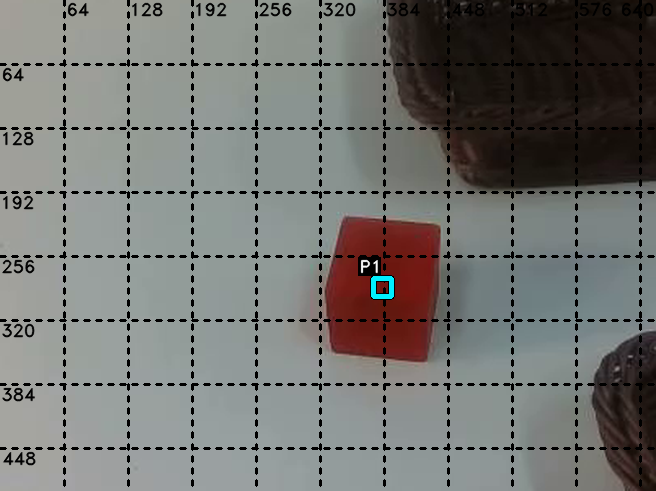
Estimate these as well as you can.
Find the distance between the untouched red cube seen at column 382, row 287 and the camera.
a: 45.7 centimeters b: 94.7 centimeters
a
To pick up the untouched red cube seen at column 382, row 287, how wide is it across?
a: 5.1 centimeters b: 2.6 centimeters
a
